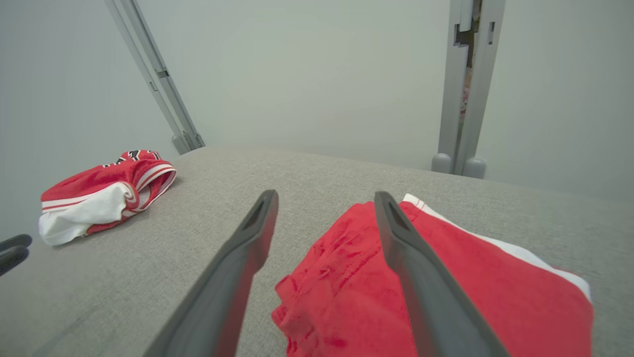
- Range to the folded garment located at (470,277), in metres? A rough figure will do.
- The depth is 0.15 metres.
- What's the distance to point (504,175) from the camera position, in metres? A rough figure will do.
- Roughly 0.51 metres.
- Looking at this photo, what's the depth of point (194,257), in metres? A rough figure will do.
- Close to 0.25 metres.
- How far is point (504,175) to the folded garment located at (470,277), in metres? A rough figure will do.
- Straight line: 0.48 metres.
- What distance is there between point (194,257) and point (78,60), in metres? A rough figure will do.
- Looks like 0.93 metres.
